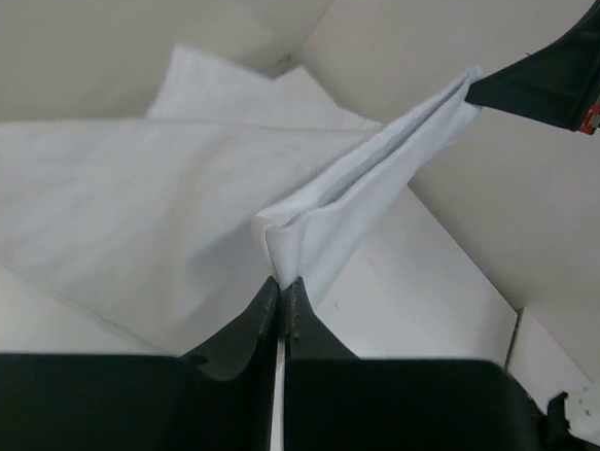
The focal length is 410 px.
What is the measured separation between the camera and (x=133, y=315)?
441 mm

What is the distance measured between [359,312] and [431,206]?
0.348 m

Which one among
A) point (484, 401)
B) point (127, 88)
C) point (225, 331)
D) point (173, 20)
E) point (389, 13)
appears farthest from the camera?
point (389, 13)

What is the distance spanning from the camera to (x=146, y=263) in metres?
0.449

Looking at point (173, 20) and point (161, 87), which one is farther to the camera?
point (161, 87)

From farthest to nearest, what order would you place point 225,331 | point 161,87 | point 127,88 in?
1. point 161,87
2. point 127,88
3. point 225,331

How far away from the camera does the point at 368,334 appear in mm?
615

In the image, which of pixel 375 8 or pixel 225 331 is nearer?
pixel 225 331

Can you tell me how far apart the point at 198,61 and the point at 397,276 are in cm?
46.6

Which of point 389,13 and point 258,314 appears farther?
point 389,13

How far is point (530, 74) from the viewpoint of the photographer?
31.3 centimetres

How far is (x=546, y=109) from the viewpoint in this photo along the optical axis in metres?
0.313

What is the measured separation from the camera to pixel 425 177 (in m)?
0.834

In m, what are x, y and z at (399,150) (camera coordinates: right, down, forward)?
(0.062, -0.046, 0.251)

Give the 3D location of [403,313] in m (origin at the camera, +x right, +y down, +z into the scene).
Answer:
(0.175, 0.148, 0.676)

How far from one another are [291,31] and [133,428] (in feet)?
2.533

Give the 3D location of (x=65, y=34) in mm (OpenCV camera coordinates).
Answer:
(-201, -163, 347)

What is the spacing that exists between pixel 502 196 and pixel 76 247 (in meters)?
0.716

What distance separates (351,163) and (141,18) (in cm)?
30.3

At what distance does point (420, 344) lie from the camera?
2.178ft

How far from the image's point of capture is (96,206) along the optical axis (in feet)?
1.460

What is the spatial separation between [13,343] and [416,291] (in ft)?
1.920

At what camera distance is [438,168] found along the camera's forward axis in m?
0.809
